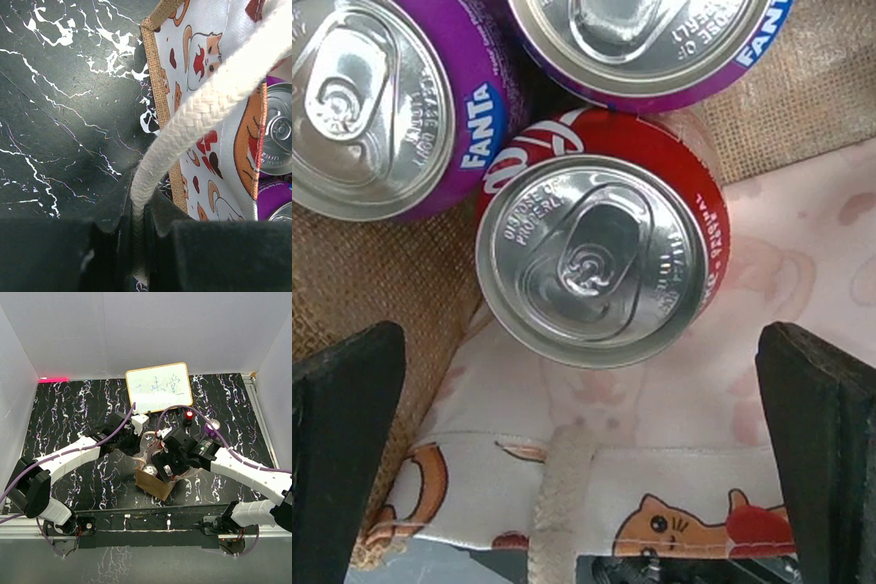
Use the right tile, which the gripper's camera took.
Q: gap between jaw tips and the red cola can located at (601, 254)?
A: ~21 mm
